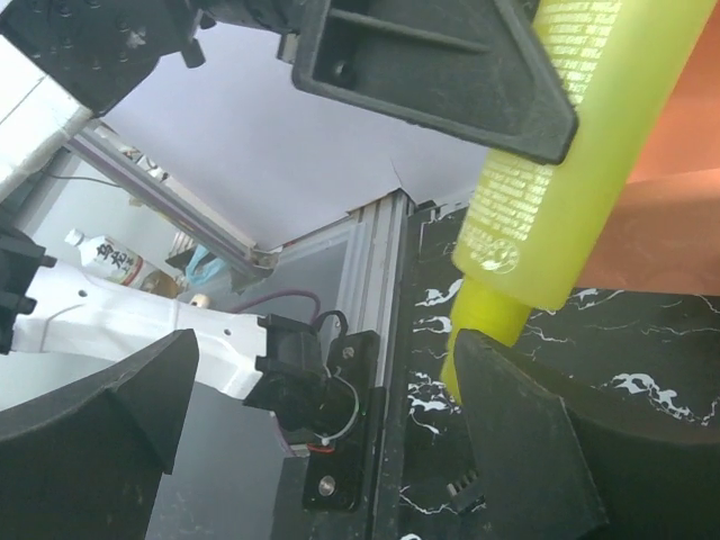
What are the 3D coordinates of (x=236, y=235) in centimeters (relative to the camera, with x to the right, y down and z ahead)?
(-20.5, -5.7, 79.9)

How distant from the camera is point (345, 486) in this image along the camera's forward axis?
476 mm

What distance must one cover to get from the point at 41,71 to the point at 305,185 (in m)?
0.49

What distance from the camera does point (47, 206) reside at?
6.938 ft

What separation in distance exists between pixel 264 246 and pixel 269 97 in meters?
0.30

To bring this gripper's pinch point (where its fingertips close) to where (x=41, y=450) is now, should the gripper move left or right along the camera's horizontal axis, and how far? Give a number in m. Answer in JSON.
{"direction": "left", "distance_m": 0.035}

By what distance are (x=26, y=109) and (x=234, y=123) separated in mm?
412

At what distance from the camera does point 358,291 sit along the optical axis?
25.19 inches

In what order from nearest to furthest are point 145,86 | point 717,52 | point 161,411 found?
point 161,411
point 717,52
point 145,86

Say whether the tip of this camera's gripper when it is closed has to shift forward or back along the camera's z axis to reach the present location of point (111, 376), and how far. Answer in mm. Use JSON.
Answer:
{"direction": "back", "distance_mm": 50}

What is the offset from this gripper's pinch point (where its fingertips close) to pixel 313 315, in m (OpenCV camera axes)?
(-0.053, 0.041, 0.509)

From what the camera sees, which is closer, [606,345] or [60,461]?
[60,461]

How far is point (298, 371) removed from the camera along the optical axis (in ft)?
1.43

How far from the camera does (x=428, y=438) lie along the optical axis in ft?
1.51

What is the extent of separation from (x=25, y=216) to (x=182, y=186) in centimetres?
177.5

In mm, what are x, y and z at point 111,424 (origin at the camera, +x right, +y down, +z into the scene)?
(-46, 29, 88)

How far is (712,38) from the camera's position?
270 millimetres

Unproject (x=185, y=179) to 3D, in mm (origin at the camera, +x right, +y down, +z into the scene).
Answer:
(-265, -137, 725)

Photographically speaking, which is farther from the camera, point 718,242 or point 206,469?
point 206,469

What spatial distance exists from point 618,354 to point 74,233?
0.88m

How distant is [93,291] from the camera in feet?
1.21

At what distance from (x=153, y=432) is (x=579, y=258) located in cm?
12.0

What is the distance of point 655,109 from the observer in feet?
0.41

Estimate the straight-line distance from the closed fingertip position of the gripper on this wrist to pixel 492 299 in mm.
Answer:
52

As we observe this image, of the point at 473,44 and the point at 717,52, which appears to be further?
the point at 717,52

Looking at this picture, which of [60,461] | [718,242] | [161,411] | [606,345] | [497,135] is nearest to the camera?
[60,461]

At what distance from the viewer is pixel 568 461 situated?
7.9 centimetres
